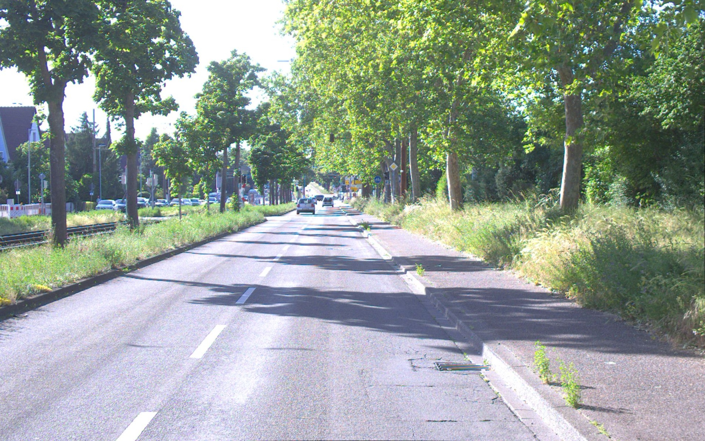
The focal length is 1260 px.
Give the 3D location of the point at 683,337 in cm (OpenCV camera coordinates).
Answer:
(310, 112, 1170)

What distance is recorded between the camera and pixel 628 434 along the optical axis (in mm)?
7566

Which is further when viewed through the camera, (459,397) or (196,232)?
(196,232)

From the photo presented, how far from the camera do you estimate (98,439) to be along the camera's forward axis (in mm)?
7865

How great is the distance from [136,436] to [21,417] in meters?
1.11

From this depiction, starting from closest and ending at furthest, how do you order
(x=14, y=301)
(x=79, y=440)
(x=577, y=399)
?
1. (x=79, y=440)
2. (x=577, y=399)
3. (x=14, y=301)

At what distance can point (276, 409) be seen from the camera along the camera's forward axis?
29.3 feet

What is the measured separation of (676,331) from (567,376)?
2.49m

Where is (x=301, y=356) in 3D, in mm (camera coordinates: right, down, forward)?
(-458, 1312, 11863)

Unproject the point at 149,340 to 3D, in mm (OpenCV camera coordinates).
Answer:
(-2089, 1289, 13102)

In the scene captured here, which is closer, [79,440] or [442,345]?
[79,440]

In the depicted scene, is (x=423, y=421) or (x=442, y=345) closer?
(x=423, y=421)

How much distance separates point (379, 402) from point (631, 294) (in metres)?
5.33

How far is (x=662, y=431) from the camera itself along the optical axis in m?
7.61

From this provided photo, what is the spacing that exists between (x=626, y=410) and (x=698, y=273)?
4685 millimetres

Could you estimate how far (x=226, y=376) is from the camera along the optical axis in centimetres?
1065

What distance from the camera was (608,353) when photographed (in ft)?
36.7

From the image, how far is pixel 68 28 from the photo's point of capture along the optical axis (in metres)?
25.7

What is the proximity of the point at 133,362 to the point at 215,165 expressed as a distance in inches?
1776

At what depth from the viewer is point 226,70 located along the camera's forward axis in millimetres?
66058

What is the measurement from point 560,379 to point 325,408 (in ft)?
6.11

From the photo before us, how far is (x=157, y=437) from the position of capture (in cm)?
799

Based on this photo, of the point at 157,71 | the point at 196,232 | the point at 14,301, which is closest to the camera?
the point at 14,301
